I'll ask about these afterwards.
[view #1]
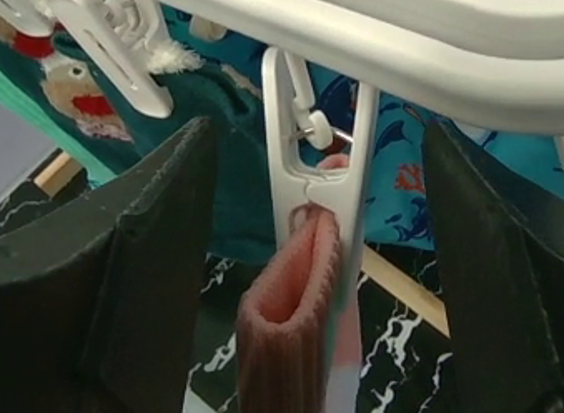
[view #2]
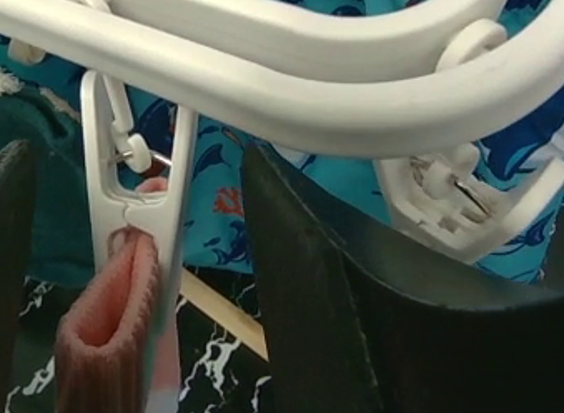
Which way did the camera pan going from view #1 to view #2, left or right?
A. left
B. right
B. right
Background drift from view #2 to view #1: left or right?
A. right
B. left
A. right
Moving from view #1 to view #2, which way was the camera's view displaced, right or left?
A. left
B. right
B. right
